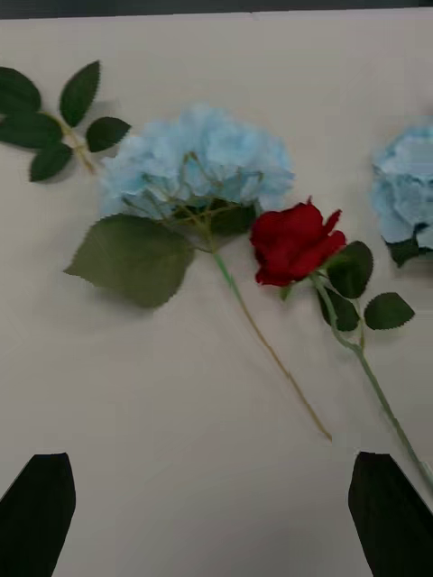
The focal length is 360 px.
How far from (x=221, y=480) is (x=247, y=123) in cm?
35.3

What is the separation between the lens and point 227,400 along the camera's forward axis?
30.7cm

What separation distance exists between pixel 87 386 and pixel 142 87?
299 mm

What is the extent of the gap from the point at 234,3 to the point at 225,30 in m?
0.05

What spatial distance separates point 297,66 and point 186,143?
0.25 meters

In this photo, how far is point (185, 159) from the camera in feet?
0.90

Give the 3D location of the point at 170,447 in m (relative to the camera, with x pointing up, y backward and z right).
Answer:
(-0.130, -0.287, -0.036)

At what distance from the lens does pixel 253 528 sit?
0.29 meters

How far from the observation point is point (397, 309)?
1.041 ft

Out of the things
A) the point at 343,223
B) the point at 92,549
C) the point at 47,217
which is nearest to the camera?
the point at 92,549

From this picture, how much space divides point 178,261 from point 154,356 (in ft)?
0.29

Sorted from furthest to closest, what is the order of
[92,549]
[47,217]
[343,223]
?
1. [343,223]
2. [47,217]
3. [92,549]

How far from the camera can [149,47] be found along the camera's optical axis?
0.38 meters

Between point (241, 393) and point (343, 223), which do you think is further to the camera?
point (343, 223)

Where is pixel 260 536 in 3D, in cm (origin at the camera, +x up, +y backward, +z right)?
(-20.4, -28.7, 3.7)

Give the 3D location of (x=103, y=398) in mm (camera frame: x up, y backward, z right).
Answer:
(-88, -284, -90)

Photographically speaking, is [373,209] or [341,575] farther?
[373,209]

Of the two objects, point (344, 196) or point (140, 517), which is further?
point (344, 196)

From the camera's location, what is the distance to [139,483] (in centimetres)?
27.6

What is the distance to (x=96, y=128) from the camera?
306mm

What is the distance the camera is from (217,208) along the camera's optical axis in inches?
12.69

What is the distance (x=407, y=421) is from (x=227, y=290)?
0.718ft

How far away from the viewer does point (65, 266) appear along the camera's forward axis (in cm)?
30.1
